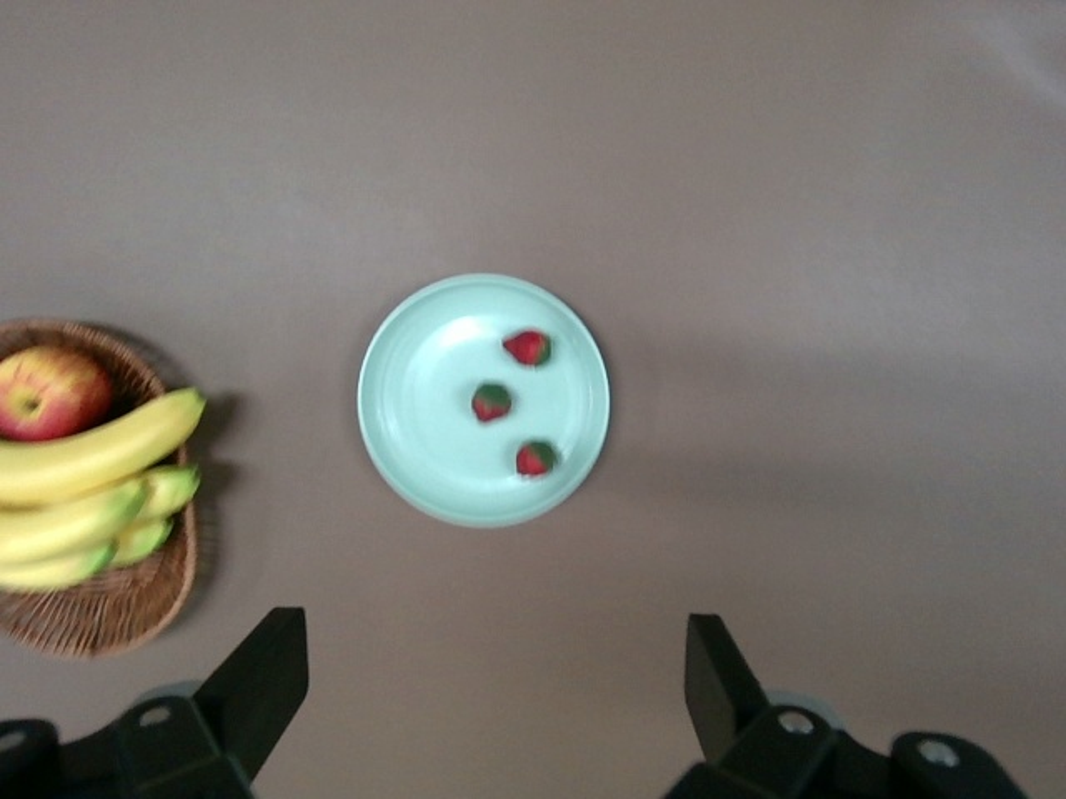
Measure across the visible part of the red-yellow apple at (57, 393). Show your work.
Physical size ~ 6.7 cm
Edges: (57, 348), (57, 440)
Apparent size = 440 - 348 = 92 px
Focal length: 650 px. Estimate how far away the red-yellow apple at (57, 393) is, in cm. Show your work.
Distance from the camera = focal length * physical size / apparent size = 650 * 6.7 / 92 = 47.3 cm
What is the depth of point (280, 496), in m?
0.548
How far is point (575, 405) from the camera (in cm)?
53.0
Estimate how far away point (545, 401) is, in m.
0.531
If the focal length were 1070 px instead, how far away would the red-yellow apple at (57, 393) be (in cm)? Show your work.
Distance from the camera = focal length * physical size / apparent size = 1070 * 6.7 / 92 = 77.9 cm
